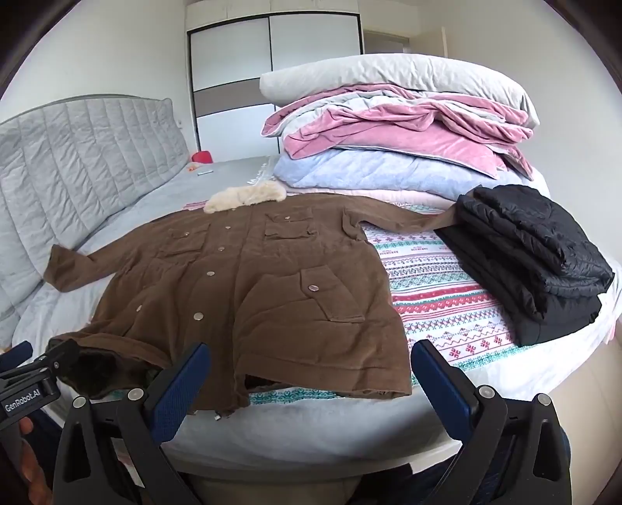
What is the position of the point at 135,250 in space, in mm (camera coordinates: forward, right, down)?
(487, -456, -58)

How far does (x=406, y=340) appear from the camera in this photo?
25.9 cm

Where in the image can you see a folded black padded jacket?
[532, 260]

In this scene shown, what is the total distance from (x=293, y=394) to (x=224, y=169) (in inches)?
56.01

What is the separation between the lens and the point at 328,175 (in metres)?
0.725

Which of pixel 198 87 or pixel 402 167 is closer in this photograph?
pixel 402 167

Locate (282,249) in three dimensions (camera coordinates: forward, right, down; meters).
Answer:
(0.444, -0.058, -0.043)

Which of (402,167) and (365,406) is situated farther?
(402,167)

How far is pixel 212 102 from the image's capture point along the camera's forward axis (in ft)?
5.833

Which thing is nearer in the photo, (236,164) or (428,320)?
(428,320)

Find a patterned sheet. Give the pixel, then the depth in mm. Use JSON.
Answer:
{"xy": [439, 295], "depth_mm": 356}

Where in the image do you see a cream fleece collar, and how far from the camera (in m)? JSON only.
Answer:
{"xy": [245, 197], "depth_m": 0.692}

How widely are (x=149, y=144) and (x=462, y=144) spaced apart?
1.495 m

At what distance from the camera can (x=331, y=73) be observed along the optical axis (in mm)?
554

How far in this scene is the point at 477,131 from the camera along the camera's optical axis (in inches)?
18.12

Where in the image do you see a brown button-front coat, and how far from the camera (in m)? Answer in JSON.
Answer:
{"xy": [248, 295], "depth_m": 0.318}

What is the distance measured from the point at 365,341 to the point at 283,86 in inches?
31.35

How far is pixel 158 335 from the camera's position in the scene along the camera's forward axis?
0.264m

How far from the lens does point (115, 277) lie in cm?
38.9

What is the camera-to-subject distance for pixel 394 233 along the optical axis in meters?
0.522

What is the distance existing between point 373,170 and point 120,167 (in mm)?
1088
